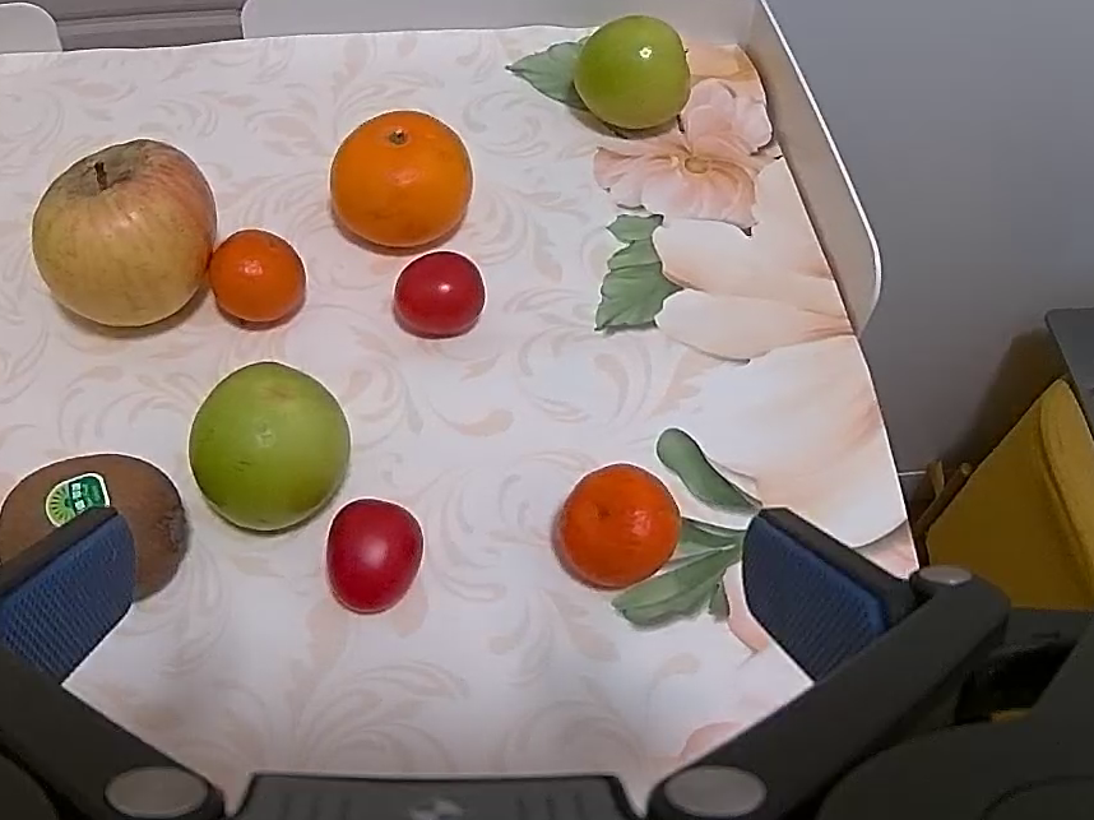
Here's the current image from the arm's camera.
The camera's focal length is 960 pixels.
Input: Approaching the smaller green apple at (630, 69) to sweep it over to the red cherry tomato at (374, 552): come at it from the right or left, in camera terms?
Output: right
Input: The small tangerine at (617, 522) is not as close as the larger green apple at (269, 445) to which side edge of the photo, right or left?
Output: left
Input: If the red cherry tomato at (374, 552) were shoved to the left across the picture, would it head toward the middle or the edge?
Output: the edge
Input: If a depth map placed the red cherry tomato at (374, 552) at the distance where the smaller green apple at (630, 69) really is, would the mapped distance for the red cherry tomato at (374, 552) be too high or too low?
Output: too high
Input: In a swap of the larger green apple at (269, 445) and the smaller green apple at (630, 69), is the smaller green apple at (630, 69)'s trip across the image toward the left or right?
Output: left
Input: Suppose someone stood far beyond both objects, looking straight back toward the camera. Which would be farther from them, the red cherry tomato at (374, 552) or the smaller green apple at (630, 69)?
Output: the red cherry tomato
